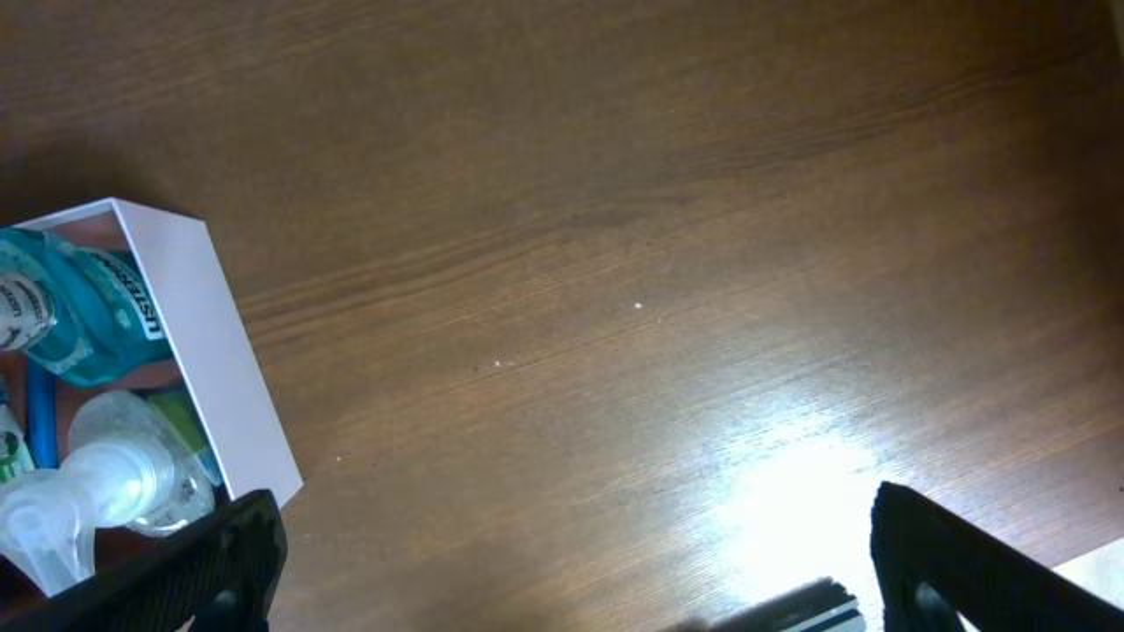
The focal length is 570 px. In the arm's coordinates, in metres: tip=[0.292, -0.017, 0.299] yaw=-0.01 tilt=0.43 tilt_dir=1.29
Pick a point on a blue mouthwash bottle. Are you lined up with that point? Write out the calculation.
Blue mouthwash bottle: at (79, 318)
Going straight down, the gripper lands at: (504, 356)
Gap right in the image ≈ -0.189 m
Gap up in the image ≈ 0.029 m
Image right, in the arm's axes = (cos(yaw), sin(yaw)) = (cos(-0.01), sin(-0.01)) = (1.000, -0.010)
Image up, in the arm's axes = (-sin(yaw), cos(yaw)) = (0.010, 1.000)
Move = gap right × image right + gap up × image up = -0.189 × (1.000, -0.010) + 0.029 × (0.010, 1.000) = (-0.189, 0.031) m
Target = tip + move = (0.292, -0.017) + (-0.189, 0.031) = (0.103, 0.014) m
Length of the move = √((-0.189)² + 0.031²) = 0.192 m
Lined up (within 0.02 m)? 0.192 ≥ 0.02, so no
